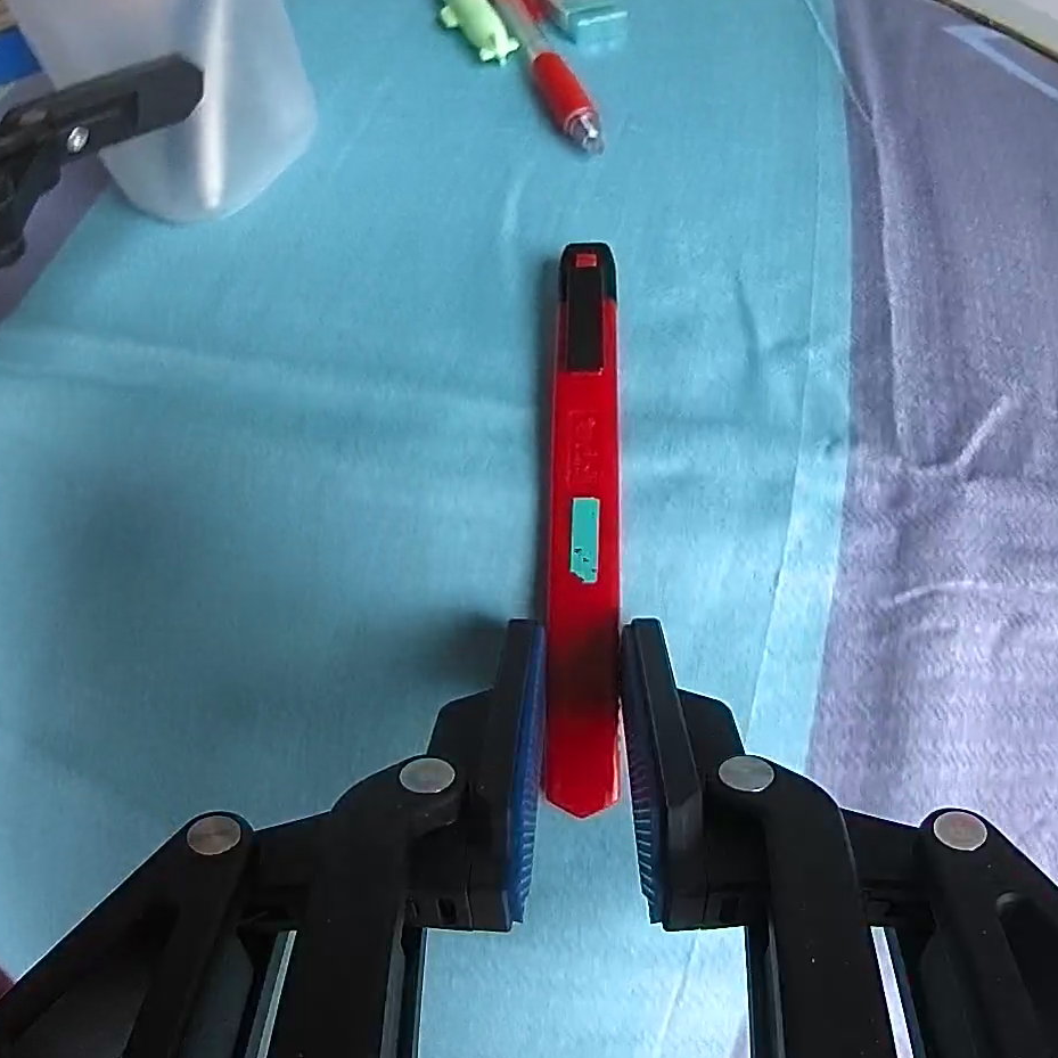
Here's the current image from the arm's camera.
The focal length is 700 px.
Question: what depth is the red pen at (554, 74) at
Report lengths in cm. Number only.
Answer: 19.4

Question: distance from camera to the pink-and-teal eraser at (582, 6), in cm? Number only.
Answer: 21.2

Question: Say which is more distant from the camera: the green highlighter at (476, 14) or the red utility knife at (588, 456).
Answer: green highlighter

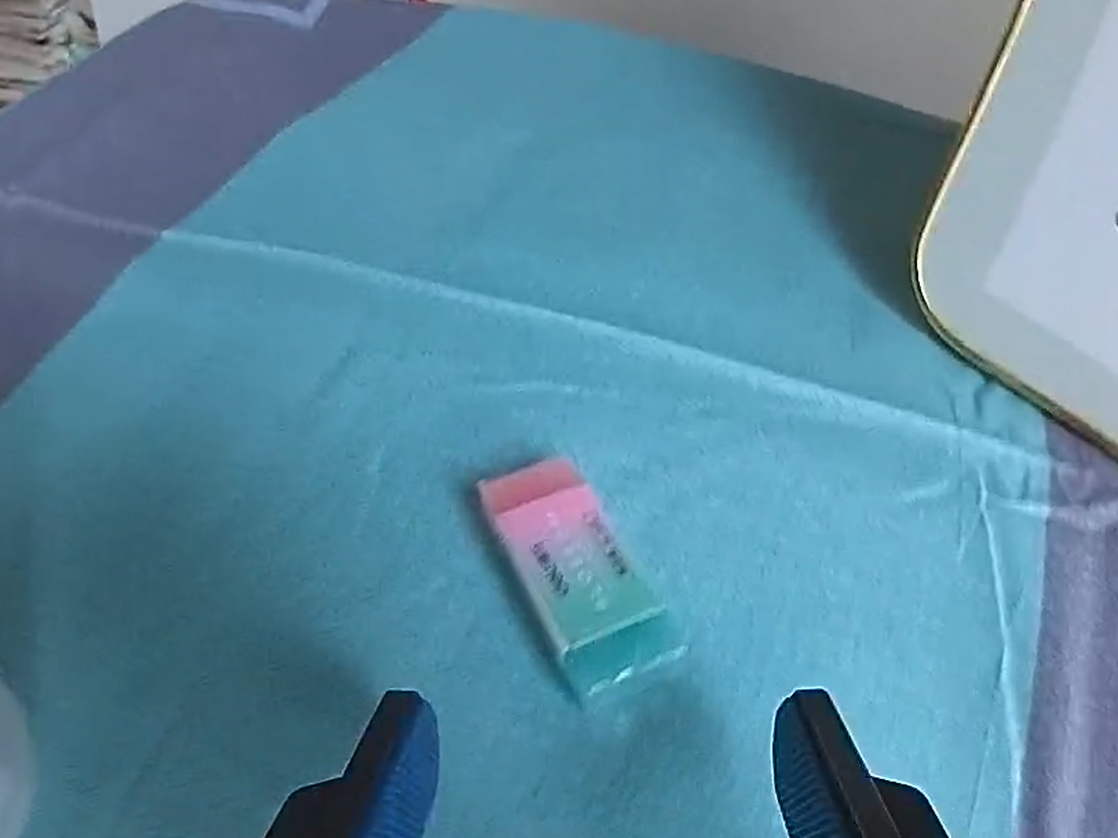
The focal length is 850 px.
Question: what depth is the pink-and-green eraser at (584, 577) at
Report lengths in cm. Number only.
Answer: 14.9

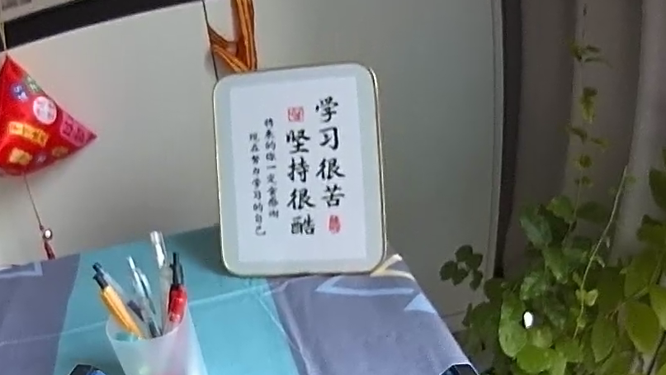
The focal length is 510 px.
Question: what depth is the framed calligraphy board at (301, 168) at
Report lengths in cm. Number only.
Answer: 57.6

